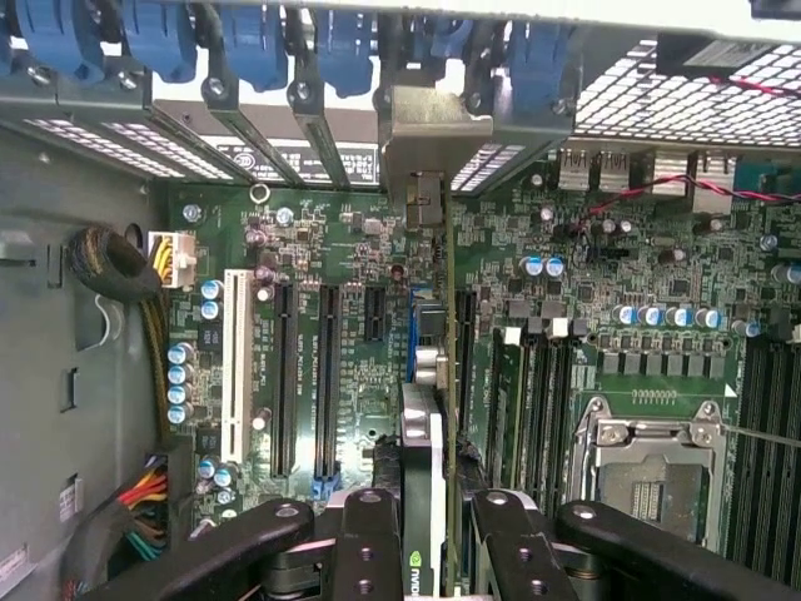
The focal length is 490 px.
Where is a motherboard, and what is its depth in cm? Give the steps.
Position in the image: (610, 324)
Endpoints: (171, 328), (749, 364)
Size in pixels = √((749 − 171)² + (364 − 328)²) = 579 px
True size ≈ 27.7 cm
Distance = focal length × true size / size in pixels = 490 × 27.7 / 579 = 23.4 cm
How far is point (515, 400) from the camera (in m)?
0.21
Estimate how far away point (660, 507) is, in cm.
23.9
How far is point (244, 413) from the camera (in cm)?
22.2
